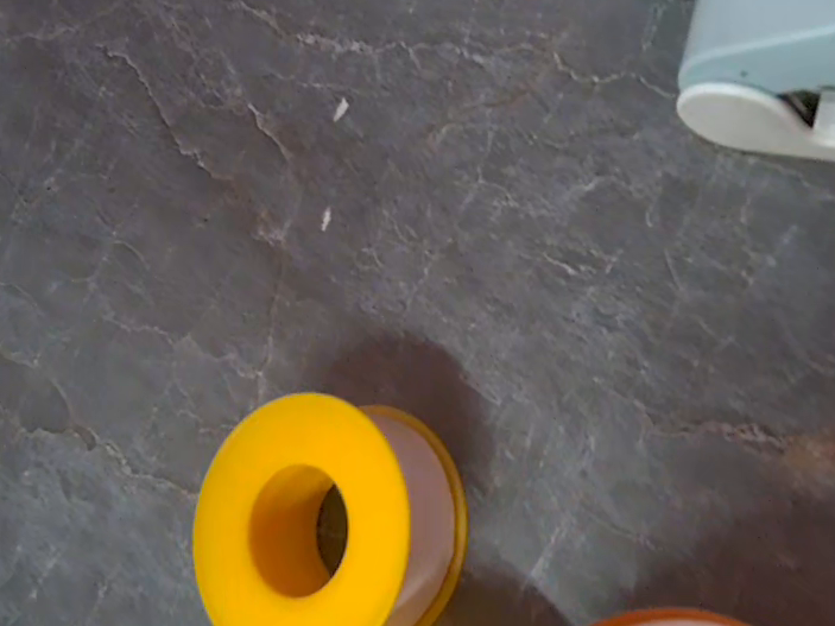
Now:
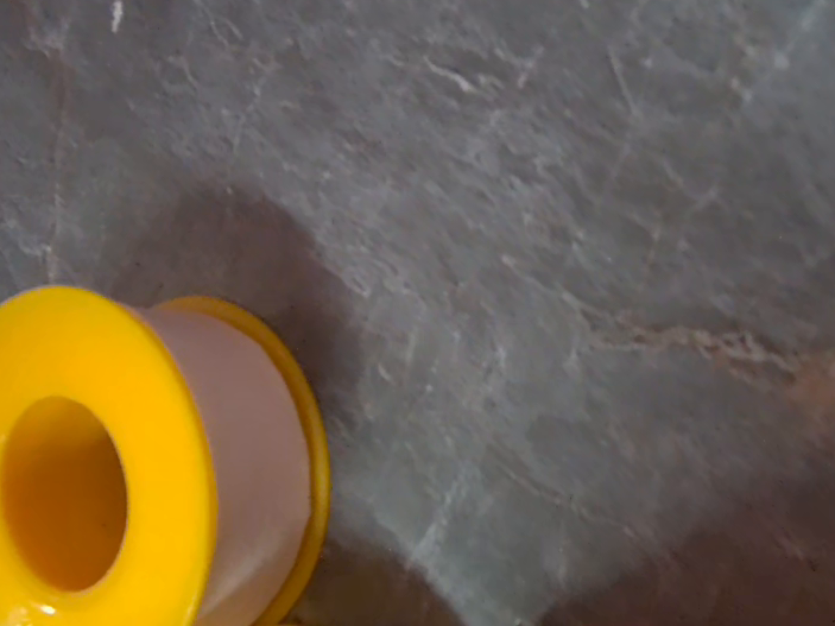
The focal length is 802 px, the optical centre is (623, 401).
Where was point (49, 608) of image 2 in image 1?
[282, 611]
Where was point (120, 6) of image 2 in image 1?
[329, 214]
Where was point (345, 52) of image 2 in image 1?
[489, 249]
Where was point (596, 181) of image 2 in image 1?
[656, 330]
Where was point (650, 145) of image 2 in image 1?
[691, 309]
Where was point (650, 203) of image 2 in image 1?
[691, 344]
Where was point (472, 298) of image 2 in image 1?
[572, 405]
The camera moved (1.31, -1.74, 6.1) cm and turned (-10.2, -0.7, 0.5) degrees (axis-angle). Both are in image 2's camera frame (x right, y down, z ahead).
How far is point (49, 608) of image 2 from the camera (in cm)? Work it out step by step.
Match in image 1: (282, 611)
Lens distortion: small, but non-square pixels can throw off triangulation
Depth by eye ~ 11.9 cm
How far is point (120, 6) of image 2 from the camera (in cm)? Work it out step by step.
Match in image 1: (329, 214)
Lens distortion: small, but non-square pixels can throw off triangulation
Depth by eye ~ 14.3 cm
